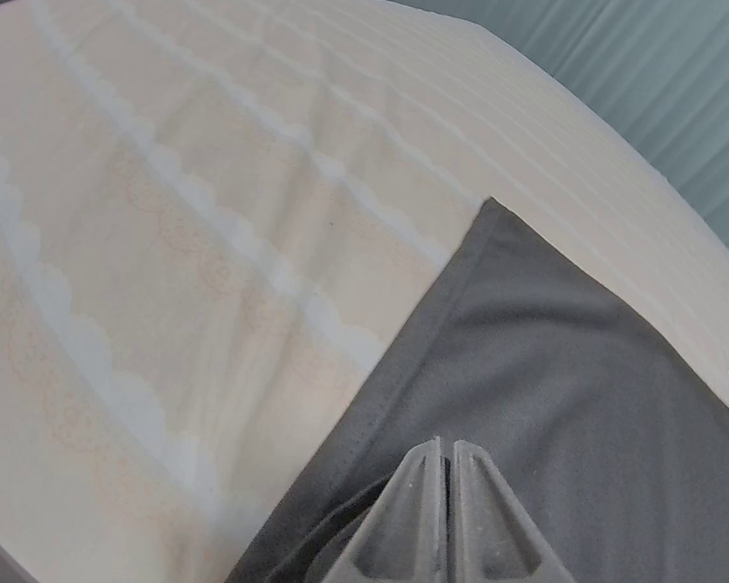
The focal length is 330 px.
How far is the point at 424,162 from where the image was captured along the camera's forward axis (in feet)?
0.773

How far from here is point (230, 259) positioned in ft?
0.469

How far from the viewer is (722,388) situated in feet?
0.727

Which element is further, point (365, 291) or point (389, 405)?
point (365, 291)

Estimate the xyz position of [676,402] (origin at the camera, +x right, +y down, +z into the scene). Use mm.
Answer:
(236, 92, 179)

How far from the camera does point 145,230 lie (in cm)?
13.6

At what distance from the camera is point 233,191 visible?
163 mm

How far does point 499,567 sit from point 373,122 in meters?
0.268

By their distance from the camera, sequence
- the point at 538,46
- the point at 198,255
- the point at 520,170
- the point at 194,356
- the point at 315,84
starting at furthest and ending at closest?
the point at 538,46, the point at 520,170, the point at 315,84, the point at 198,255, the point at 194,356

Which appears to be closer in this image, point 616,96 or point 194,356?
point 194,356

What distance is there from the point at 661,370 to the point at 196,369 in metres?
0.302

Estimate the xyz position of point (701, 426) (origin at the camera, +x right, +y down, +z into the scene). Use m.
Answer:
(0.269, 0.119, 0.173)

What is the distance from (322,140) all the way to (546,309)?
0.179 metres

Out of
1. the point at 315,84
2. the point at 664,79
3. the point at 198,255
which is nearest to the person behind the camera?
the point at 198,255

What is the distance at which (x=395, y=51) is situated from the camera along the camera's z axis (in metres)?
0.373

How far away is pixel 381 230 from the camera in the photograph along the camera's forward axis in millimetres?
183

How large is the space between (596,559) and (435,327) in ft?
0.455

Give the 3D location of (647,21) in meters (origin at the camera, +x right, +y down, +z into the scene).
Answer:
(1.044, -1.097, 0.755)

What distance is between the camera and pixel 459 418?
0.131 meters

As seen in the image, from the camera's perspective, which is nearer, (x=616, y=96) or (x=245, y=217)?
(x=245, y=217)

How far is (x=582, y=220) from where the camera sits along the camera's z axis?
0.946ft

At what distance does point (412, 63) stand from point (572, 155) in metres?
0.270

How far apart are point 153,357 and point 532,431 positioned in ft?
0.522
